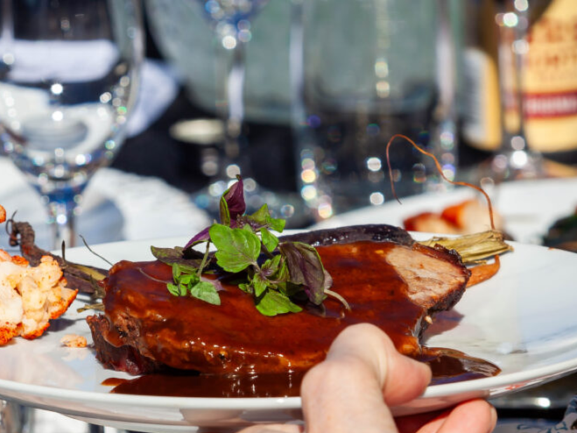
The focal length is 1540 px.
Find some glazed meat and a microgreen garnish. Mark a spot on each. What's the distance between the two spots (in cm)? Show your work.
Glazed meat: pixel (281, 339), depth ≈ 54.3 cm
Microgreen garnish: pixel (248, 259), depth ≈ 56.4 cm
Gap in the image plane ≈ 3.1 cm
Depth gap = 56.4 - 54.3 = 2.1 cm
Distance = sqrt(gap in the image plane^2 + depth gap^2) = sqrt(3.1^2 + 2.1^2) = 3.7 cm
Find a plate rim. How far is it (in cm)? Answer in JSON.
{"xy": [262, 405], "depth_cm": 50.5}
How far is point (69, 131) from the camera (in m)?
0.821
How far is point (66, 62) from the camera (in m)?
0.828
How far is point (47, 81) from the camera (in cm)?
82.6
